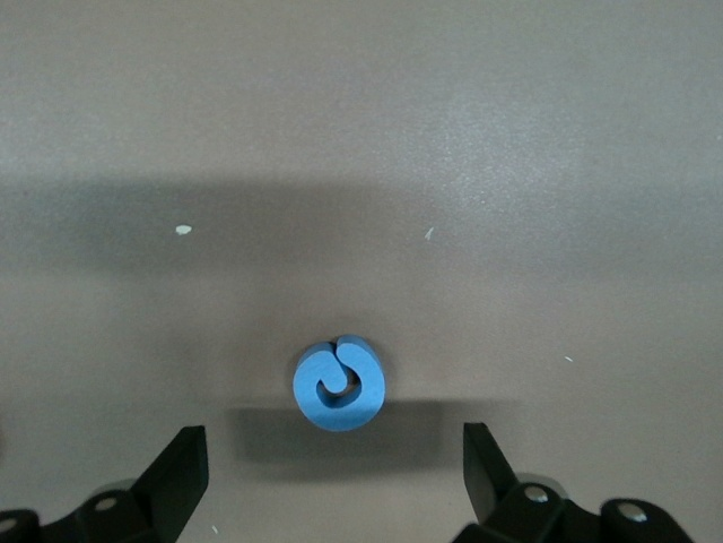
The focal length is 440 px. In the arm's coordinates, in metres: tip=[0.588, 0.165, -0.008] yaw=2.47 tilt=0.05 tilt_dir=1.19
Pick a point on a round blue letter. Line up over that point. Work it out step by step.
Round blue letter: at (339, 384)
Going straight down, the gripper lands at: (335, 432)
Offset right in the image ≈ 0.003 m
Offset up in the image ≈ 0.024 m
Image right, in the arm's axes = (cos(yaw), sin(yaw)) = (cos(2.47), sin(2.47)) = (-0.783, 0.622)
Image up, in the arm's axes = (-sin(yaw), cos(yaw)) = (-0.622, -0.783)
Move = offset right × image right + offset up × image up = 0.003 × (-0.783, 0.622) + 0.024 × (-0.622, -0.783) = (-0.017, -0.017) m
Goal = tip + move = (0.588, 0.165) + (-0.017, -0.017) = (0.571, 0.148) m
Distance to move = √((-0.017)² + (-0.017)²) = 0.024 m
Already lined up (within 0.02 m)? 0.024 ≥ 0.02, so no
